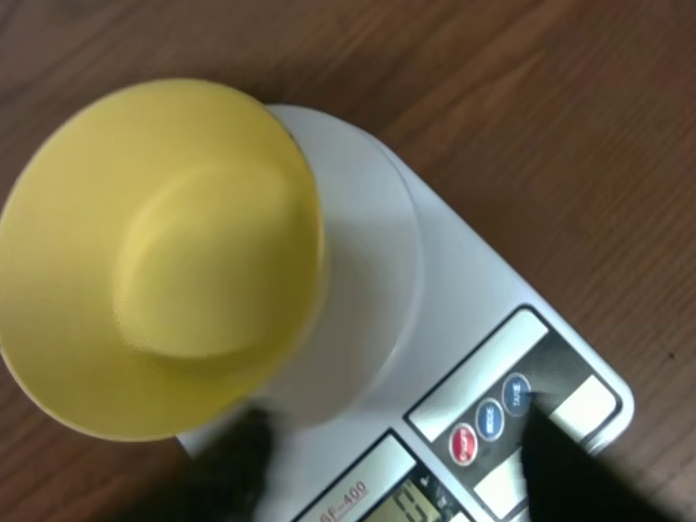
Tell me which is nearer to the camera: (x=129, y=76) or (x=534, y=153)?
(x=534, y=153)

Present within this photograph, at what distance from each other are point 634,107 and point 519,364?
5.26 inches

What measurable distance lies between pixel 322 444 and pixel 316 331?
4.5 centimetres

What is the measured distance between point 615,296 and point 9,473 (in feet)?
0.981

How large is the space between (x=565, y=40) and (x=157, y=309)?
225mm

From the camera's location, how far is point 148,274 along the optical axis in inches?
8.13

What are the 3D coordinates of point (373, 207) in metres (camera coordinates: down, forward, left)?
(-0.021, 0.193, -0.010)

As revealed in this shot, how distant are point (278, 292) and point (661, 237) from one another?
0.540 feet

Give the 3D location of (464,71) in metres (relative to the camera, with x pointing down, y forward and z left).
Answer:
(-0.095, 0.235, -0.059)

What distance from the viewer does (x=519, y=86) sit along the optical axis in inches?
8.91

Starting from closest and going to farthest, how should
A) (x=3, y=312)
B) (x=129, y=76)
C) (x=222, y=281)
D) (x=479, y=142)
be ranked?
(x=3, y=312), (x=222, y=281), (x=479, y=142), (x=129, y=76)

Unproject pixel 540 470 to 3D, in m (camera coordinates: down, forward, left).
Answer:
(0.035, 0.077, -0.032)

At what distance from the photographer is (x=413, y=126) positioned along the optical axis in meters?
0.236

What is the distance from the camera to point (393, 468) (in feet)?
0.609

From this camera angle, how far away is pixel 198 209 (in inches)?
8.16

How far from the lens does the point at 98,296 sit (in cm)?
19.8

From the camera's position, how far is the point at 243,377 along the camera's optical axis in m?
0.162

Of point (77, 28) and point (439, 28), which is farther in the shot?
point (77, 28)

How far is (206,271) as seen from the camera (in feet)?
0.665

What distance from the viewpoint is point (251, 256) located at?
19.9 cm

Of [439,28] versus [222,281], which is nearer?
[222,281]

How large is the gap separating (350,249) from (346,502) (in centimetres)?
9.9

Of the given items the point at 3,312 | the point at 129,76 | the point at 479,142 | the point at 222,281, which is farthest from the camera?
the point at 129,76
